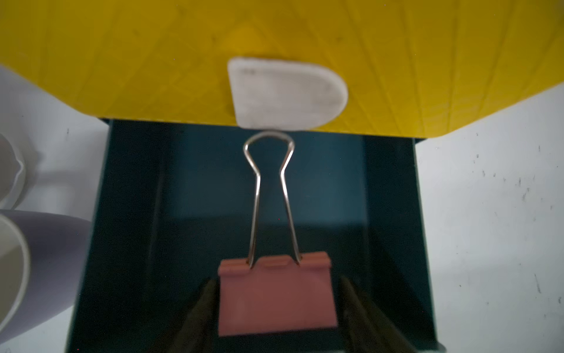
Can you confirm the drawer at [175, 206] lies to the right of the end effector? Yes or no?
No.
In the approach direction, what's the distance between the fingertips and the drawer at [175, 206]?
Roughly 2.6 inches ahead of the tips.
